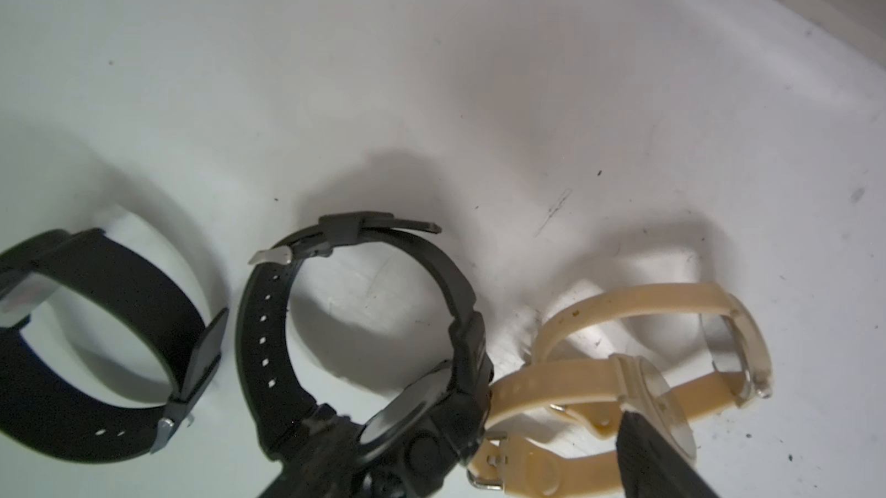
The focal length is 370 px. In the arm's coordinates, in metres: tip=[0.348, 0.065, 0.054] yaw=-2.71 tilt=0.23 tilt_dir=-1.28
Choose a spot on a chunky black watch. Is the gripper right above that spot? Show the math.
Chunky black watch: pixel (385, 455)
Going straight down, the gripper lands at: (488, 431)
Error right in the image ≈ -0.025 m
Error up in the image ≈ -0.001 m
Image right, in the arm's axes = (cos(yaw), sin(yaw)) = (cos(-2.71), sin(-2.71)) = (-0.908, -0.418)
Image up, in the arm's axes = (-sin(yaw), cos(yaw)) = (0.418, -0.908)
Move = error right * image right + error up * image up = -0.025 * (-0.908, -0.418) + (-0.001) * (0.418, -0.908) = (0.022, 0.011) m
New position = tip + move = (0.348, 0.065) + (0.022, 0.011) = (0.370, 0.076) m
Length of the move = sqrt(0.022^2 + 0.011^2) = 0.025 m
Lined up (within 0.02 m)? 0.025 >= 0.02, so no
